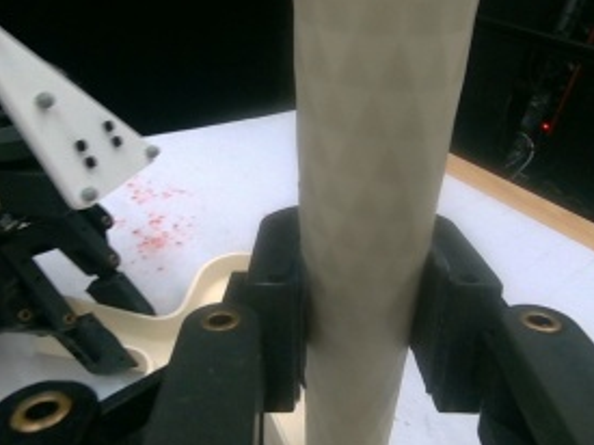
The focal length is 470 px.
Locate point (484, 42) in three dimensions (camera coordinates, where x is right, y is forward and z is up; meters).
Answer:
(0.544, 1.344, 0.521)

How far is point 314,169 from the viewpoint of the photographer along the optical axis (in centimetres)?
7.3

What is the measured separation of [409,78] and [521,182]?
2.027m

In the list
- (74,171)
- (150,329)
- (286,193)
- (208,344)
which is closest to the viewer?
(208,344)

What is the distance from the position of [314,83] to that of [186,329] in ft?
0.132

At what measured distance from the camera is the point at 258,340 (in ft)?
0.221

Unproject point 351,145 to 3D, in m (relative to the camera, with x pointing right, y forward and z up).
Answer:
(0.008, 0.067, 0.011)

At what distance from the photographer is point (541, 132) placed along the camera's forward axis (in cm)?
185.6

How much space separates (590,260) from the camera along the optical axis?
0.404 meters

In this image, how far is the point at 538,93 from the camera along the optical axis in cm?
177.5

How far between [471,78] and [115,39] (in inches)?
38.77

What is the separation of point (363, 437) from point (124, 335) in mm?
202

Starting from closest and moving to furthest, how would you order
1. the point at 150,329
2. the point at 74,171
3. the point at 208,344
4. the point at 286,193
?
the point at 208,344 < the point at 74,171 < the point at 150,329 < the point at 286,193

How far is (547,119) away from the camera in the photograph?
185.4cm

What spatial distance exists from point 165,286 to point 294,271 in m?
0.258

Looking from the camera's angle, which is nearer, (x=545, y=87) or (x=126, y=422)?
(x=126, y=422)

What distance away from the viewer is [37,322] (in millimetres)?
218

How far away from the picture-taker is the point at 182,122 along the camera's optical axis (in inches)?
45.24

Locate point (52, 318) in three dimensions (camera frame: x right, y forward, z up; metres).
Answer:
(-0.111, 0.217, -0.044)

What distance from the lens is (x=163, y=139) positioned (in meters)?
0.518

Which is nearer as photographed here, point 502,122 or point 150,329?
point 150,329

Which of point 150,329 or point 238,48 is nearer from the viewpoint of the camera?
point 150,329

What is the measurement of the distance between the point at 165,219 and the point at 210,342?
1.101ft
